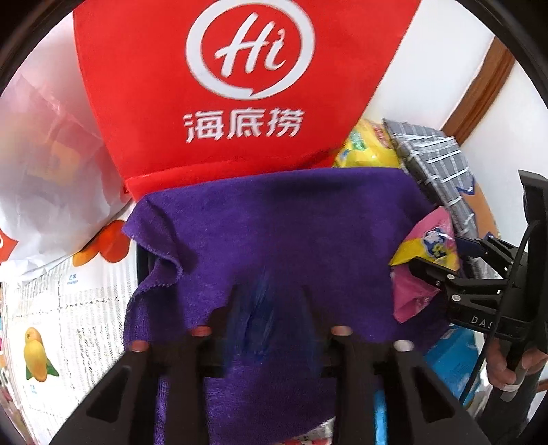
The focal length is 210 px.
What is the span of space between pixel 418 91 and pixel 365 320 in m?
0.418

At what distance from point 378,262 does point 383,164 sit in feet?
0.459

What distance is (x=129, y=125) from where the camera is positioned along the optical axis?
0.356ft

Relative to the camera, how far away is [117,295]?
147 millimetres

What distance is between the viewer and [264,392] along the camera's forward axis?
12.3cm

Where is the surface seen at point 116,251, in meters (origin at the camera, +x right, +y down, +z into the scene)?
(-0.151, 0.013, 0.166)

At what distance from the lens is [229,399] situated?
11.4cm

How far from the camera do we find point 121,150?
12.3 centimetres

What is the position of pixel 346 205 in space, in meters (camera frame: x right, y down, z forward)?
(0.087, -0.037, 0.227)

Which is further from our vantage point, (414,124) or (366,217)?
(414,124)

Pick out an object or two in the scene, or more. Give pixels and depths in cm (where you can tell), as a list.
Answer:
- purple cloth [274,223]: 20.2 cm
- white plastic bag [45,188]

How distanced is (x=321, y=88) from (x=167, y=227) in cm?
17.3

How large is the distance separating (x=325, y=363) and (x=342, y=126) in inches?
7.40

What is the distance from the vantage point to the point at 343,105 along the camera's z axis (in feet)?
0.480

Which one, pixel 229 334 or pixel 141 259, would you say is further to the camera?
pixel 141 259

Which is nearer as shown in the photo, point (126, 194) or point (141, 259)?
point (141, 259)

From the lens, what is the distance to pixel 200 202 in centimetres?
17.9

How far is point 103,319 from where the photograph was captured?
5.21 inches
